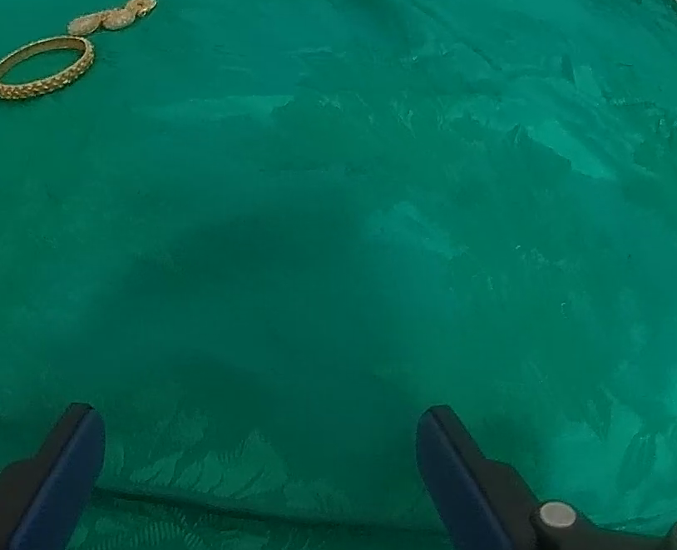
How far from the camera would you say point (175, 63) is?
0.242 meters.

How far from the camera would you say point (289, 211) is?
0.174 meters.

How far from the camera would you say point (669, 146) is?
0.238 meters.

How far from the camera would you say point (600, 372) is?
0.146 meters.

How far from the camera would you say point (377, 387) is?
0.136 meters.

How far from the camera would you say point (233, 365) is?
0.135 meters.

